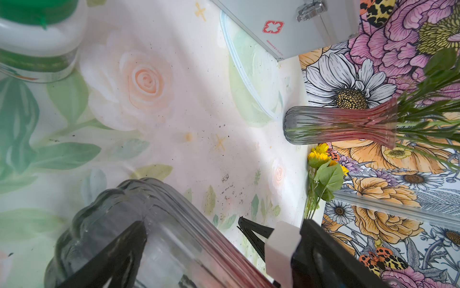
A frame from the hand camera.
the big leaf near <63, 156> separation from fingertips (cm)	14.6
